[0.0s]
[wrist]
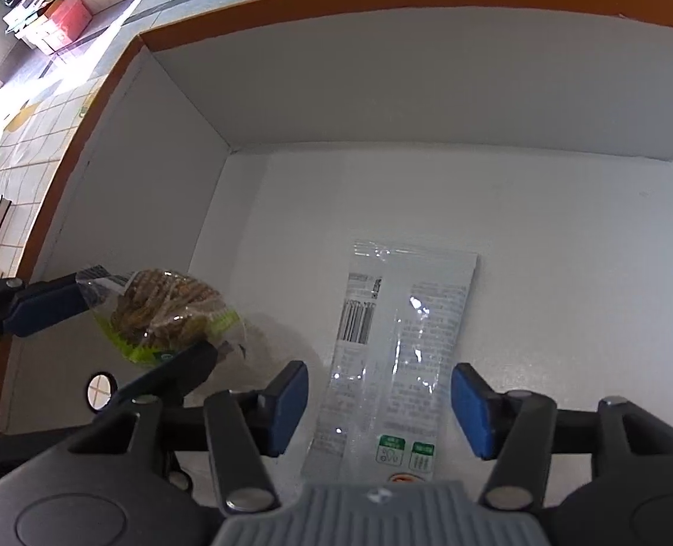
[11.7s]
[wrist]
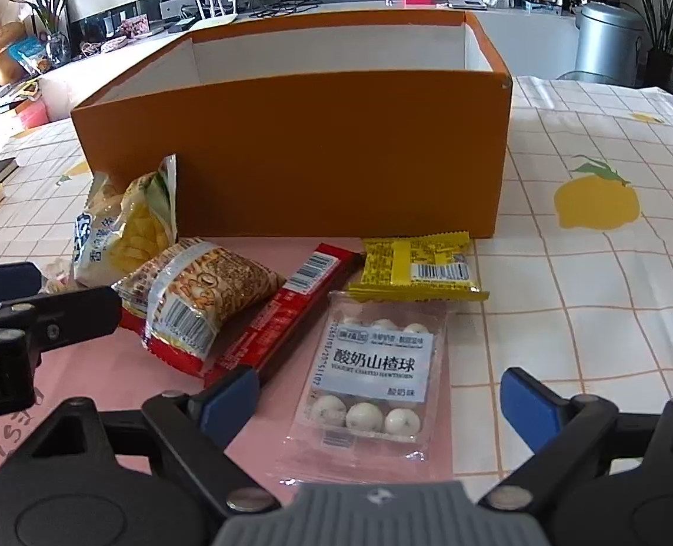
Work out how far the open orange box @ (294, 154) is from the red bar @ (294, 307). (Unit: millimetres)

93mm.

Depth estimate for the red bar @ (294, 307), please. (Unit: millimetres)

237mm.

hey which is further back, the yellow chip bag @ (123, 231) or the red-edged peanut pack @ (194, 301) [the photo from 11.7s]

The yellow chip bag.

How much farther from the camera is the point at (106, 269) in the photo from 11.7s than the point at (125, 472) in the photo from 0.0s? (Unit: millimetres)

181mm.

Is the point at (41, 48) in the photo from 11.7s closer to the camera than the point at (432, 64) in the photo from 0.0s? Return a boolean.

False

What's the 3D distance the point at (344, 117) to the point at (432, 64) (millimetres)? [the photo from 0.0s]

69mm.

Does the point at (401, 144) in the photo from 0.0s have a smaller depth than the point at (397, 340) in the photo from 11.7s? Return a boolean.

False

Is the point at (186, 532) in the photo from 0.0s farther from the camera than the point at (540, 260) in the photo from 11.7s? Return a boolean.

False

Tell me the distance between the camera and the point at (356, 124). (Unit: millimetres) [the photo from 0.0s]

243mm.

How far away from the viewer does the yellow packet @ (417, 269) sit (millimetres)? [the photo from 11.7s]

231mm.

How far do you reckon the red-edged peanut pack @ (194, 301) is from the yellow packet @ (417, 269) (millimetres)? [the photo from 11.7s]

116mm.

